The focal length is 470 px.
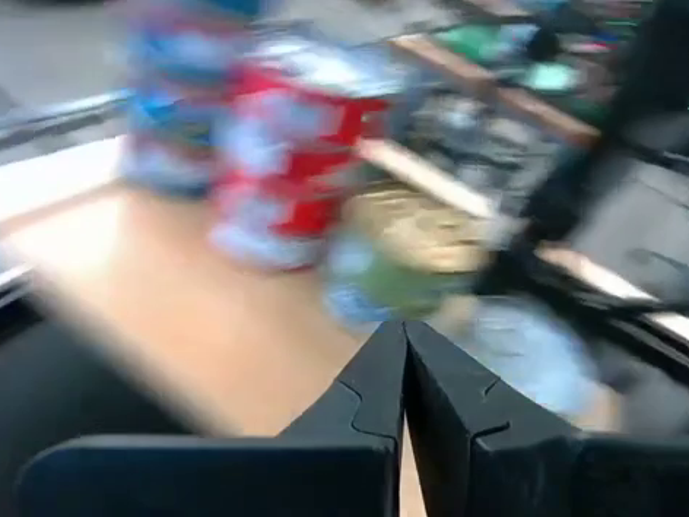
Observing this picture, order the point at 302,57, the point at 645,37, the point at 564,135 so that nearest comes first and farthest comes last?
the point at 302,57 < the point at 645,37 < the point at 564,135

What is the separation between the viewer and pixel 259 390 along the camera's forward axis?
0.775ft

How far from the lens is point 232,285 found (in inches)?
11.08

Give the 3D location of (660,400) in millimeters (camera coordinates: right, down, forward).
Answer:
(398, 179, 574)

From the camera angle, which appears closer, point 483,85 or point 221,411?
point 221,411

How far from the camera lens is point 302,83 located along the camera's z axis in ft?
0.75

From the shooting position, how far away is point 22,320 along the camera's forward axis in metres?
0.32

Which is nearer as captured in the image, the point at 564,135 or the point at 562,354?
the point at 562,354

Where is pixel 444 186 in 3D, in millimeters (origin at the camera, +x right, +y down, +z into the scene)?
(171, -123, 801)

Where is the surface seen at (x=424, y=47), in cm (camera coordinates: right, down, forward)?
(27.9, -73.8, 164.4)

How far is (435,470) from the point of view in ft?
0.25

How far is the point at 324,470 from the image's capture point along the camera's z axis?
0.03 metres

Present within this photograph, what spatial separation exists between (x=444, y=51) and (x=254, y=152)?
1.61m

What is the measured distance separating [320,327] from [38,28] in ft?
9.64

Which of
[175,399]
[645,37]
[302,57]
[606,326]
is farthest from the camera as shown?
[606,326]

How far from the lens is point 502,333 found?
0.28m

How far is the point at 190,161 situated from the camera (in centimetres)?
31.1

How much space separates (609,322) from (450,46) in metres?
1.38

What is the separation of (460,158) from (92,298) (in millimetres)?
2733

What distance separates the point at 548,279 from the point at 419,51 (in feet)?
3.92

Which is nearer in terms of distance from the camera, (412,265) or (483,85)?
(412,265)

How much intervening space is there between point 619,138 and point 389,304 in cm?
40.7

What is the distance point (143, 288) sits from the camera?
0.848ft
